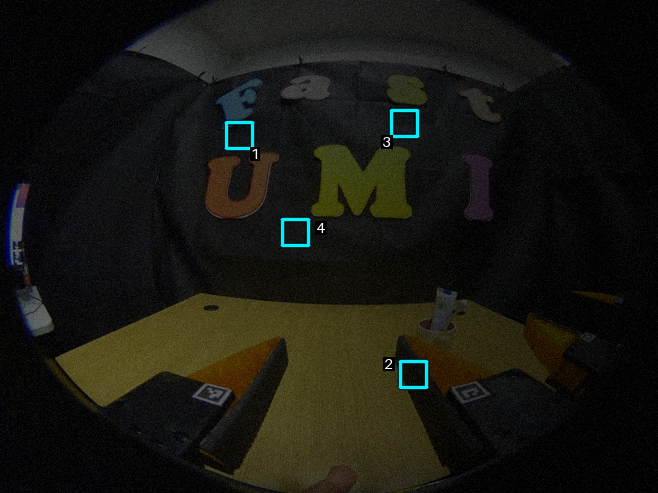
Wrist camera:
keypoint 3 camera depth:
534 mm
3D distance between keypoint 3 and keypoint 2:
690 mm
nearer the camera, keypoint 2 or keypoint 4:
keypoint 2
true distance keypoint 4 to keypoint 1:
407 mm
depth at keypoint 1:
566 mm
